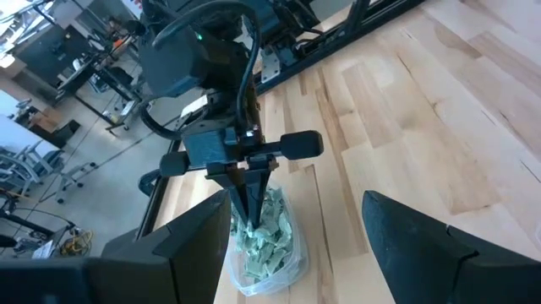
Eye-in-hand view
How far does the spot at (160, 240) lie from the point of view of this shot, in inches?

Measured from the camera, the spot at (160, 240) is 2.6 inches away.

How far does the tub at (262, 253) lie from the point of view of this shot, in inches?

Measured from the camera, the tub at (262, 253) is 11.5 inches away.

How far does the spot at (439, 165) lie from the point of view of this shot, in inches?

Measured from the camera, the spot at (439, 165) is 11.9 inches away.

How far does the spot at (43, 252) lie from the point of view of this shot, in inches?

Measured from the camera, the spot at (43, 252) is 99.7 inches away.

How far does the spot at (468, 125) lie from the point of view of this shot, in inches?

Measured from the camera, the spot at (468, 125) is 12.4 inches away.

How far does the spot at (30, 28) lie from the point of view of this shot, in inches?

Measured from the camera, the spot at (30, 28) is 127.7 inches away.

